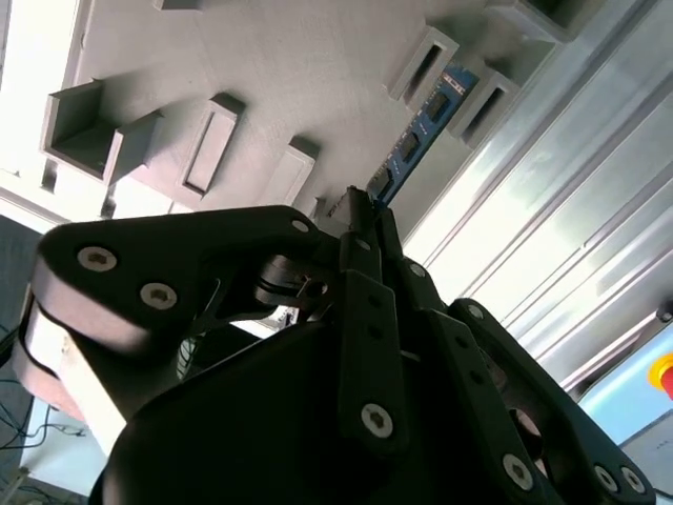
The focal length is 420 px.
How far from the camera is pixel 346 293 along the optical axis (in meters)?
0.094

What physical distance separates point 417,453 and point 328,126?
189 mm

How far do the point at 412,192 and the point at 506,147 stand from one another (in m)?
0.057

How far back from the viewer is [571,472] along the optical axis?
8.5 cm

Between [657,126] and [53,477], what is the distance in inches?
92.45

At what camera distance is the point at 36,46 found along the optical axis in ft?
0.741

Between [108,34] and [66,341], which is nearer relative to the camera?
[66,341]

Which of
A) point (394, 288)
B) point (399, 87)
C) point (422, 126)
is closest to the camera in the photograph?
point (394, 288)

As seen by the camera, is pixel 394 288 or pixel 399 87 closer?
pixel 394 288

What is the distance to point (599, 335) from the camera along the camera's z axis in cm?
29.5

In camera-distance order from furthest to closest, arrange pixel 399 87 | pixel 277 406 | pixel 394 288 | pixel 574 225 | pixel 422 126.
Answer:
pixel 574 225
pixel 399 87
pixel 422 126
pixel 394 288
pixel 277 406

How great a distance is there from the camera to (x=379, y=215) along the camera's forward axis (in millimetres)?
153

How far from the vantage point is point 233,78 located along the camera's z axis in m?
0.219

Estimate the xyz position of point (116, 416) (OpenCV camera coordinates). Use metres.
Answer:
(-0.035, 0.027, 0.067)

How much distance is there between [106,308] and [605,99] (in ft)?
0.816

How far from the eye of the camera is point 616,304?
0.281 metres

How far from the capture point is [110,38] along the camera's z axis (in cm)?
21.4

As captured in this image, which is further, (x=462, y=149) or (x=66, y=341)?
(x=462, y=149)

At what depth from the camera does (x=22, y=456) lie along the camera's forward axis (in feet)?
5.660

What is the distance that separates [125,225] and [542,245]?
0.248 meters

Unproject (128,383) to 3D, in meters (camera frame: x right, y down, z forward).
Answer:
(-0.035, 0.023, 0.071)

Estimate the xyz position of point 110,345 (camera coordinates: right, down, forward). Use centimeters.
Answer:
(-3.9, 1.7, 7.2)

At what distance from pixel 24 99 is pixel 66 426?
178.5cm
